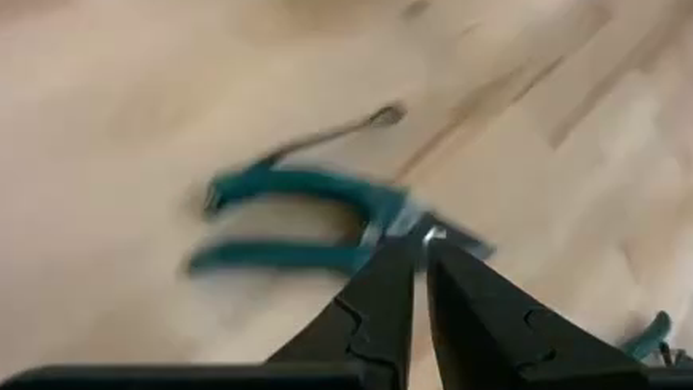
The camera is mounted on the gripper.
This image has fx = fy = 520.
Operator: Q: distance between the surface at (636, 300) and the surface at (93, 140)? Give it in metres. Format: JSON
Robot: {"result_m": 0.30}
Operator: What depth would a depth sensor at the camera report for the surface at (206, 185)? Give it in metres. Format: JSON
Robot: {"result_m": 0.20}
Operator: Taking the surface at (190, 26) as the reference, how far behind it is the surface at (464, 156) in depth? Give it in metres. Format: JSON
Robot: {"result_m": 0.05}
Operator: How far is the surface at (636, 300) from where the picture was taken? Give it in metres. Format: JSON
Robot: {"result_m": 0.30}
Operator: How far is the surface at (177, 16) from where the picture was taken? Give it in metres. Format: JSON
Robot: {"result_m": 0.20}
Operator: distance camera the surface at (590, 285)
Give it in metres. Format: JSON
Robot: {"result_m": 0.29}
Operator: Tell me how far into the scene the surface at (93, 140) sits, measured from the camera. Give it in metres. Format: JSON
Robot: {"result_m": 0.18}
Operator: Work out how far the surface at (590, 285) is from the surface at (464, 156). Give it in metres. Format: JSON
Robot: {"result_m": 0.11}
